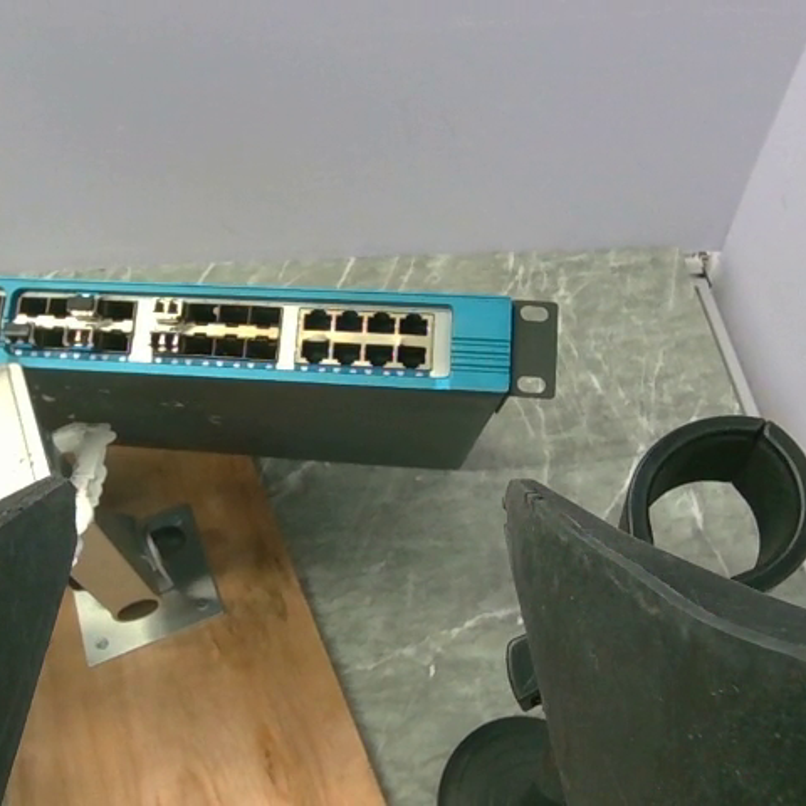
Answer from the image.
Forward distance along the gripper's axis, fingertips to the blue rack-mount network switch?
The fingertips would draw even with the blue rack-mount network switch after a forward move of 0.132 m.
